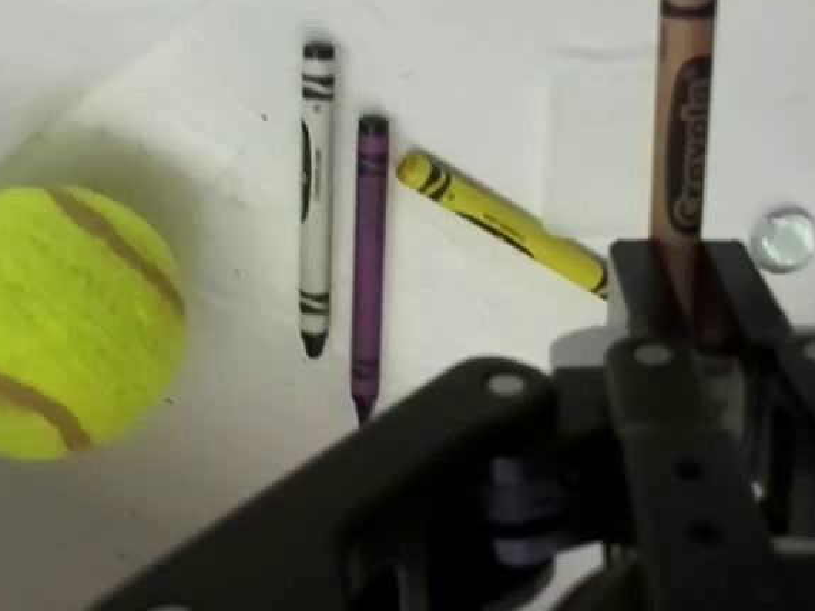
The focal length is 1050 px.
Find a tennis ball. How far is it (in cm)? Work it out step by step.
Pixel: (42, 306)
Endpoints: (36, 188), (44, 459)
Apparent span = √((44 − 36)² + (459 − 188)²) = 271 px
Physical span ≈ 6.0 cm
Depth = focal length × physical span / apparent span = 1050 × 6.0 / 271 = 23.2 cm
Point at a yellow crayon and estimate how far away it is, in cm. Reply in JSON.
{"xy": [428, 175], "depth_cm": 28.1}
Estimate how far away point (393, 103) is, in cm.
28.0
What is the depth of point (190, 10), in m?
0.263
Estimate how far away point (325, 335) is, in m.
0.293
